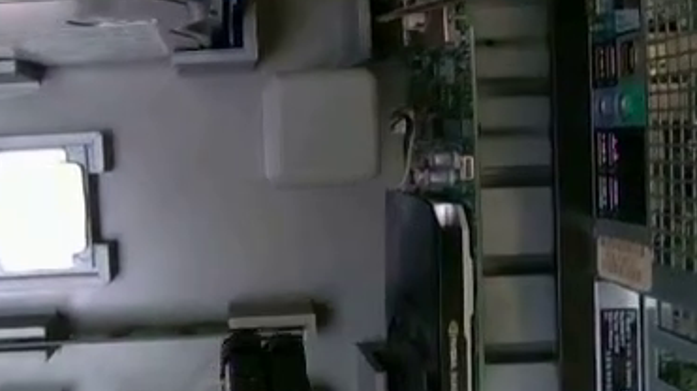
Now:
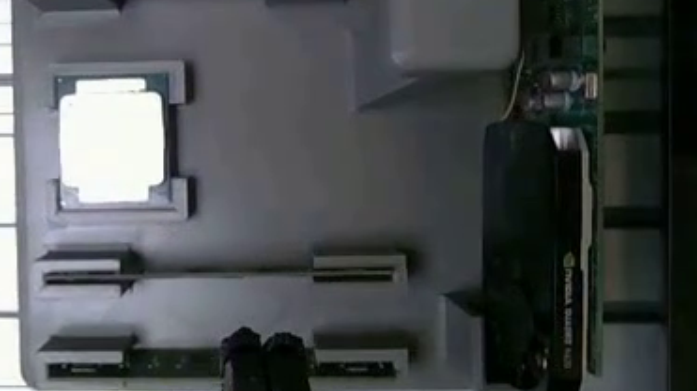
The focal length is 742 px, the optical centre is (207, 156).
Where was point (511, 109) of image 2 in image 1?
[408, 175]
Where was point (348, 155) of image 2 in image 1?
[261, 216]
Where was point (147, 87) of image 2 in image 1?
[67, 158]
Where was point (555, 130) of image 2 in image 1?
[439, 206]
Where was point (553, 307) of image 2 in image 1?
[440, 370]
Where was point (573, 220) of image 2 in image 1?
[456, 292]
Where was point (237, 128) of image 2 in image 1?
[156, 193]
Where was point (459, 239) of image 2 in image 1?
[367, 293]
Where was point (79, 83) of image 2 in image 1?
[1, 156]
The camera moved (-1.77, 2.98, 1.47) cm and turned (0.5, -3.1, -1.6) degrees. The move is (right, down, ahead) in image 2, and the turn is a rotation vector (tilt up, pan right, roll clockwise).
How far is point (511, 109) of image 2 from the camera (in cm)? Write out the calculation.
In image 1: (408, 175)
Lens distortion: small
With the camera's turn undone = (408, 175) rotated by (-0.5, 3.1, 1.6) degrees = (451, 188)
Parallax in y = 188 − 109 = 79 px
Pixels from centre = 188 − 156 = 32 px
Depth = (focal length × move down − pixels from centre × move ahead) / parallax = (742 × 2.98 − 32 × 1.47) / 79 = (2211.16 − 47.04) / 79 = 2164.12 / 79 = 27.4 cm
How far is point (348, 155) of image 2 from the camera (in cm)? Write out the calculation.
In image 1: (261, 216)
Lens distortion: small
With the camera's turn undone = (261, 216) rotated by (-0.5, 3.1, 1.6) degrees = (300, 225)
Parallax in y = 225 − 155 = 70 px
Pixels from centre = 225 − 156 = 69 px
Depth = (focal length × move down − pixels from centre × move ahead) / parallax = (742 × 2.98 − 69 × 1.47) / 70 = (2211.16 − 101.43) / 70 = 2109.73 / 70 = 30.1 cm
